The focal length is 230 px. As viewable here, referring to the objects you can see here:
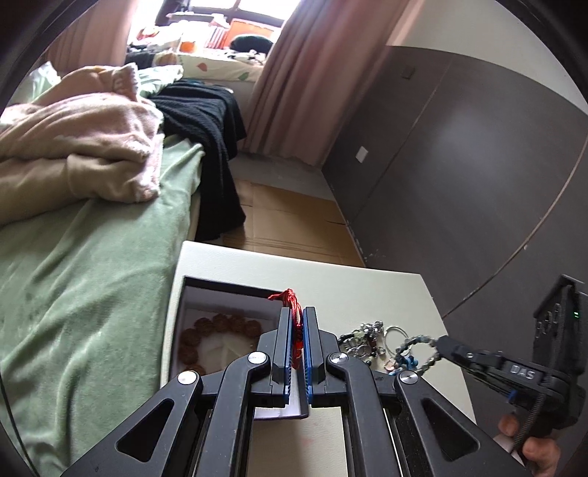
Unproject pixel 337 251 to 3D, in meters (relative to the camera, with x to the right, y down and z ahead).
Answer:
(0.202, -0.020, 1.095)

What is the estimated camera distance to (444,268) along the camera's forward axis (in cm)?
67.3

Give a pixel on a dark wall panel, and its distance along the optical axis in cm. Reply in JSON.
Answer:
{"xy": [459, 184], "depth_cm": 62.6}

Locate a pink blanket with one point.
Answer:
[74,147]

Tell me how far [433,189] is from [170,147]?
2.901 ft

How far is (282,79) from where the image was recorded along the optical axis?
1.05m

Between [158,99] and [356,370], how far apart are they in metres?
0.70

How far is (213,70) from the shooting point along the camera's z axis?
1.01m

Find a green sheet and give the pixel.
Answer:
(92, 275)

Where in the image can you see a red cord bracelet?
(292, 305)

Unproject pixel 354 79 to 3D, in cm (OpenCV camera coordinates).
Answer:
(36.9, -111.1, 107.8)

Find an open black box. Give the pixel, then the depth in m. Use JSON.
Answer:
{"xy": [224, 290], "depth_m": 0.192}

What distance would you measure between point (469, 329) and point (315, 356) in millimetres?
734

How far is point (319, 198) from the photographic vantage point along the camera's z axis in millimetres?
1382

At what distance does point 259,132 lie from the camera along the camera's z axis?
1.29 metres

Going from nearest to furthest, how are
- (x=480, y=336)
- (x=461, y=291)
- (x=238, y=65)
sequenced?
(x=480, y=336), (x=461, y=291), (x=238, y=65)

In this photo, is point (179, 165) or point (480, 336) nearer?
point (179, 165)

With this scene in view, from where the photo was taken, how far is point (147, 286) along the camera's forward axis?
0.701ft

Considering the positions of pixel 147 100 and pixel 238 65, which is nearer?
pixel 147 100

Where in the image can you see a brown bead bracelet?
(221, 327)

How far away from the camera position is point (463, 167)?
1.984ft

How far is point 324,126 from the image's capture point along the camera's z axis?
4.397 feet

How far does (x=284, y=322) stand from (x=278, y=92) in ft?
4.72
